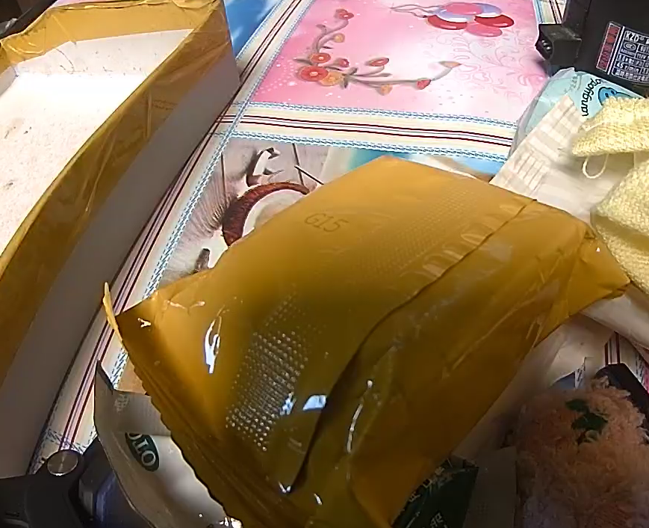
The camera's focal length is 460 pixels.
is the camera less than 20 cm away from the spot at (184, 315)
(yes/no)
yes
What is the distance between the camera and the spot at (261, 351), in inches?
3.0 in
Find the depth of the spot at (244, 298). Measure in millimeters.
82 mm
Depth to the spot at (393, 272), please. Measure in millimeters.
76 mm
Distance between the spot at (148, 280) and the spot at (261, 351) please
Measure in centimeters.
7.6 cm
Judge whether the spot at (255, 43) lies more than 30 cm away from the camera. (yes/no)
no
